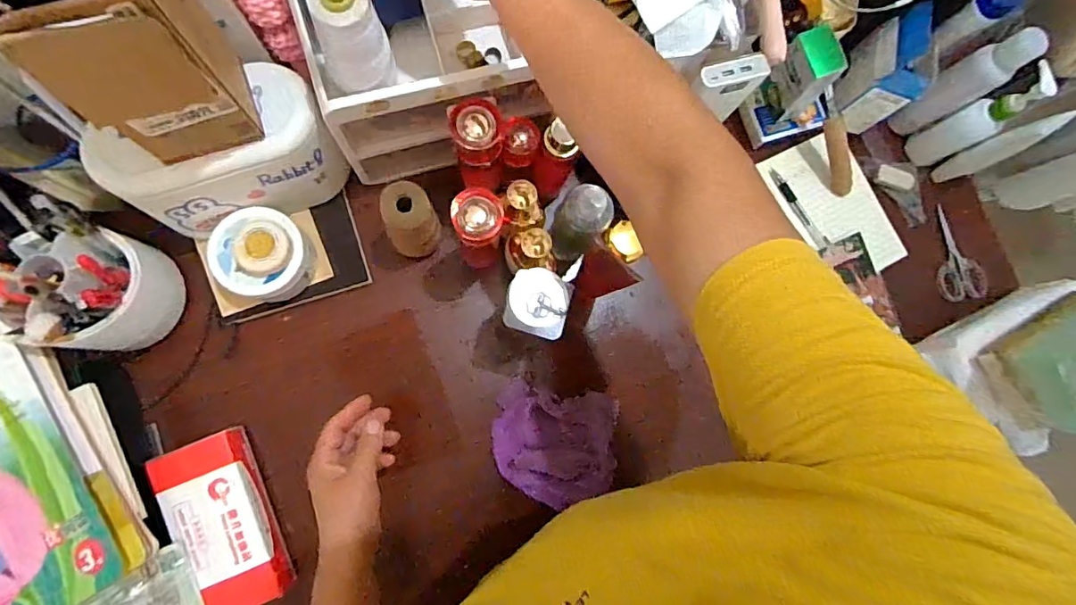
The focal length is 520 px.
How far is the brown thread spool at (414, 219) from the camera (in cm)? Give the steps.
Edge pixels: (409, 180), (409, 258)
Real size ~ 8.5 cm
Apparent size = 258 - 180 = 78 px
Distance = focal length * real size / apparent size = 520 * 8.5 / 78 = 56.7 cm
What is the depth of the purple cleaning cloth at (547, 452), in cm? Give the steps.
Edge pixels: (554, 393), (555, 510)
Real size ~ 13.8 cm
Apparent size = sqrt((555 - 554)**2 + (510 - 393)**2) = 117 px
Distance = focal length * real size / apparent size = 520 * 13.8 / 117 = 61.3 cm
